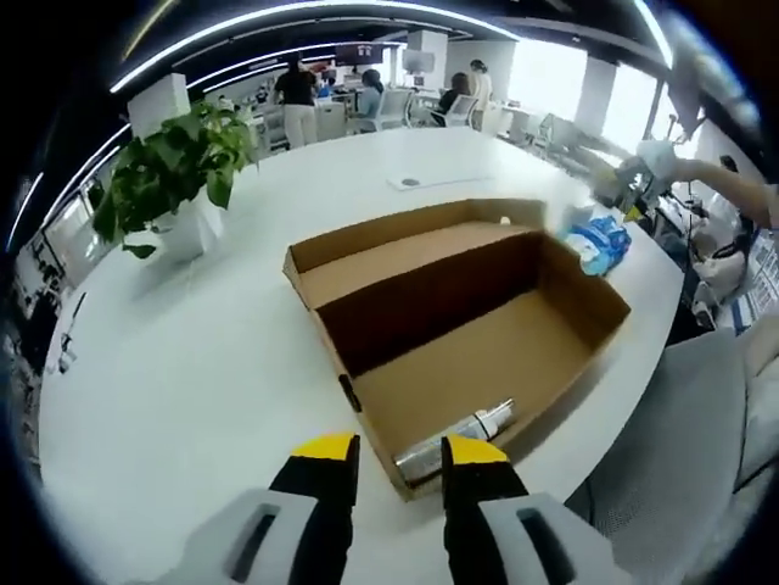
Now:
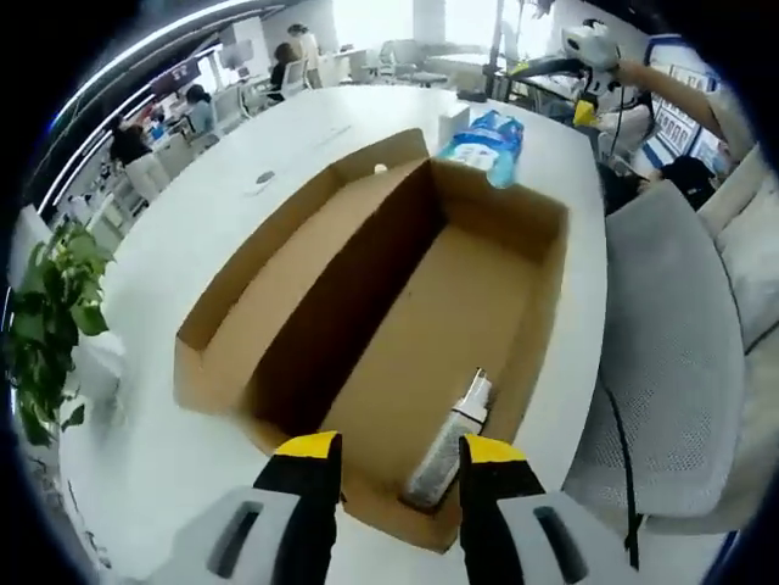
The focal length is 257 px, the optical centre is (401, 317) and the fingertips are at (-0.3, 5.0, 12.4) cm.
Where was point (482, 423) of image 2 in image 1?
[489, 437]
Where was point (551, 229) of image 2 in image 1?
[610, 321]
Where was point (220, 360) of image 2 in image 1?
[313, 284]
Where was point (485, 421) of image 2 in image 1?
[492, 436]
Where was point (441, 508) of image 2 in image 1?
[420, 486]
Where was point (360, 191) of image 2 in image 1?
[483, 229]
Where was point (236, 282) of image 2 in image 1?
[350, 244]
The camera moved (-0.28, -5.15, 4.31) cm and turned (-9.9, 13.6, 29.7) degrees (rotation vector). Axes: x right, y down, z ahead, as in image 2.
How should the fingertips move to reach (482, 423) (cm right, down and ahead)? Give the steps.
Same point in image 1: (489, 437)
Lens distortion: noticeable, but triangulation still works here
Corrected for the turn = (489, 437) rotated by (9.9, -13.6, -29.7) degrees = (456, 345)
Parallax in y = 345 - 423 = -78 px
Pixels from centre = 345 - 317 = 28 px
Depth = (focal length * move down - pixels from centre * move ahead) / parallax = (257 * (-5.15) - 28 * 4.31) / (-78) = (-1323.55 - 120.68) / (-78) = -1444.23 / (-78) = 18.5 cm
Right of the camera: about 6.4 cm
Down from the camera: about 8.4 cm
Offset = (right, down, depth) - fingertips = (6.4, 8.4, 18.5) - (-0.3, 5.0, 12.4) = (6.7, 3.4, 6.1) cm
Between the fingers? no
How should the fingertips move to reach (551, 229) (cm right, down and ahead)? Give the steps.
Same point in image 1: (610, 321)
Lens distortion: too large to triangulate
Depth: about 22.5 cm
Right of the camera: about 15.8 cm
Down from the camera: about -9.3 cm
Offset = (right, down, depth) - fingertips = (15.8, -9.3, 22.5) - (-0.3, 5.0, 12.4) = (16.1, -14.3, 10.1) cm
Between the fingers? no
